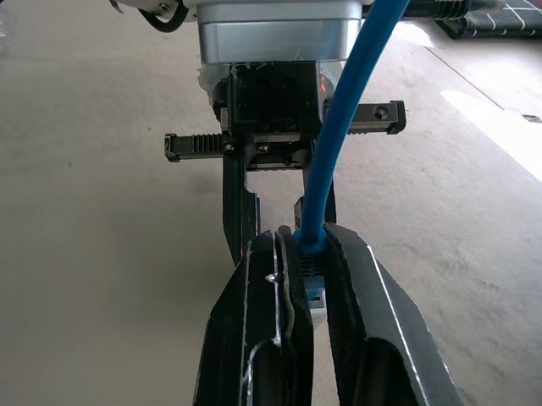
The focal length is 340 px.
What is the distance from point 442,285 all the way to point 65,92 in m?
0.250

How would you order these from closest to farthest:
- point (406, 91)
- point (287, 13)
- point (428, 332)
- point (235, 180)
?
point (428, 332)
point (287, 13)
point (235, 180)
point (406, 91)

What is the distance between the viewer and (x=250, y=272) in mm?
70

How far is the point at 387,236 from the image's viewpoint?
6.35 inches

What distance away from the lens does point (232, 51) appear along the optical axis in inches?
3.69

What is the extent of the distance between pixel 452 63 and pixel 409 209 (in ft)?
0.593

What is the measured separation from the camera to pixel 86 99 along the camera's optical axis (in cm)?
21.8

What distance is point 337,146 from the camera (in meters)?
0.070

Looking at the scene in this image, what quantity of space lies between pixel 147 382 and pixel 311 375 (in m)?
0.074

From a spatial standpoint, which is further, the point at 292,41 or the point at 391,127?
the point at 391,127

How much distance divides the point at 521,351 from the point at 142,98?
239 millimetres

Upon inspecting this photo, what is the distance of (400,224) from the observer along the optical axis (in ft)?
0.546

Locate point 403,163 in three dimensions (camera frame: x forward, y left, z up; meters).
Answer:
(0.196, -0.080, 0.022)

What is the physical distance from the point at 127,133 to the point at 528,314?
0.219 metres

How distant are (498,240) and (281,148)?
115 millimetres

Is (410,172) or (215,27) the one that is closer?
(215,27)

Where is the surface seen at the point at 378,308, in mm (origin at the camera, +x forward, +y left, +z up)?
(61, -20, -20)

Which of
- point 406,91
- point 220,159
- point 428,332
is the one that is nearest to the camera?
point 428,332

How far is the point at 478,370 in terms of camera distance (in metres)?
0.123

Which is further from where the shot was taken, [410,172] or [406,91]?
[406,91]

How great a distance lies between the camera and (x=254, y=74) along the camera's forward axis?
12.3 cm

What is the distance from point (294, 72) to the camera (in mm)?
124

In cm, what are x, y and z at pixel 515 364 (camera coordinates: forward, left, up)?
(12.5, -9.3, -6.2)
